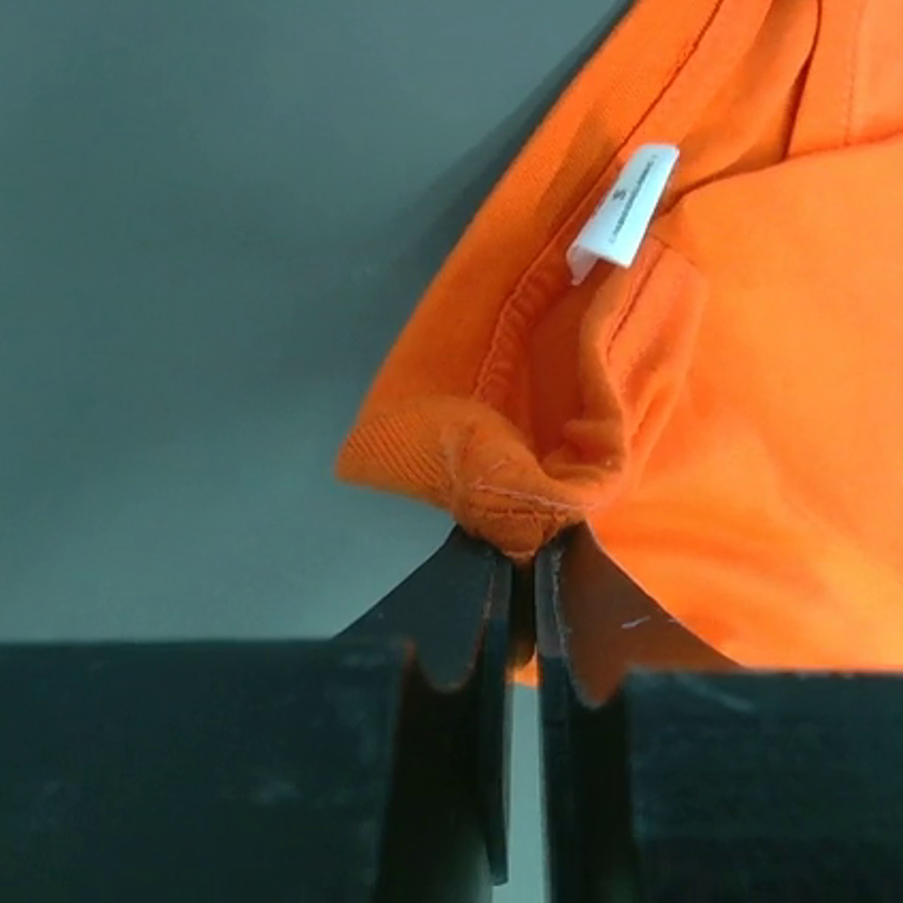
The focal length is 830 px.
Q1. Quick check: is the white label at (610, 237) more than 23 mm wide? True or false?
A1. False.

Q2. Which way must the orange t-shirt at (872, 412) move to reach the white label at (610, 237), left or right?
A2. Left.

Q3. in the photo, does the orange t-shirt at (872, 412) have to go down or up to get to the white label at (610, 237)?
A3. Up.

